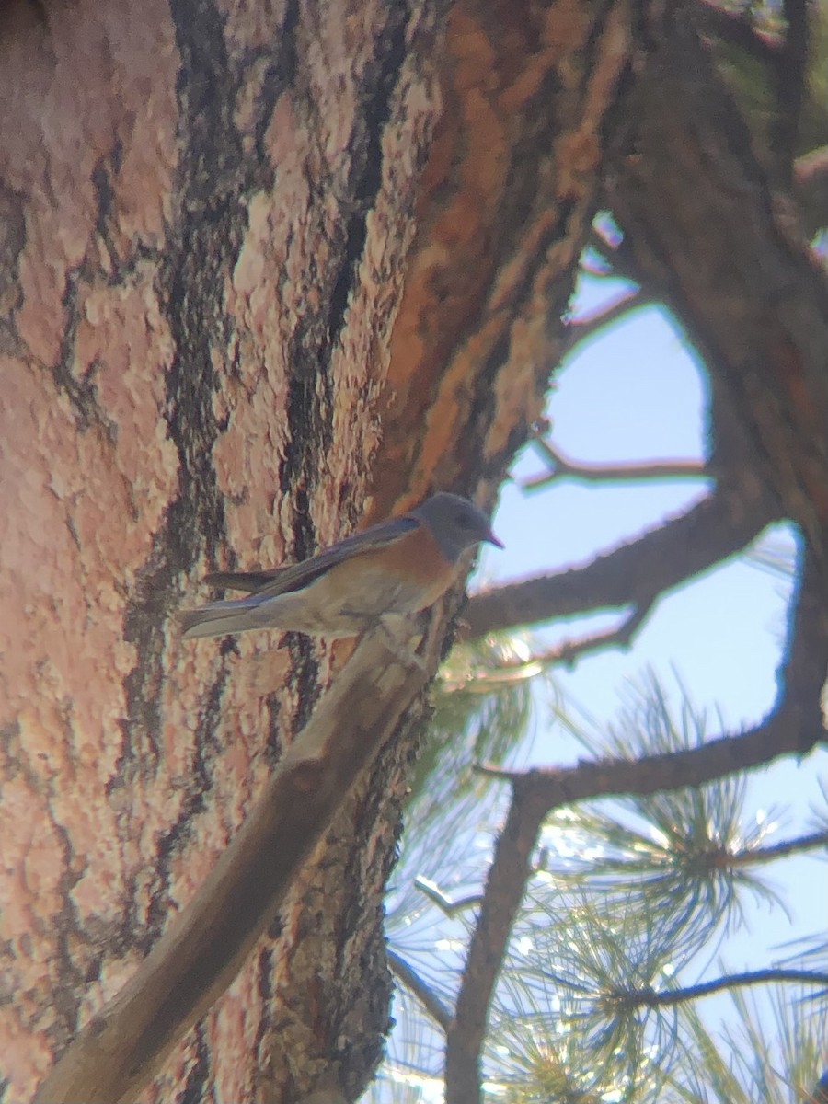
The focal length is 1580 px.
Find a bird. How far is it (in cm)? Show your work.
Pixel: (351, 578)
Edge pixels: (183, 635), (490, 529)
Span in the image = √((490 − 183)² + (635 − 529)²) = 325 px
Physical span ≈ 16.5 cm
Depth = focal length × physical span ÷ span in the image = 1580 × 16.5 ÷ 325 = 80.2 cm
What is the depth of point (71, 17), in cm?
77.7
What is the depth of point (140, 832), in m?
0.785
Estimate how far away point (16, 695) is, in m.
0.757
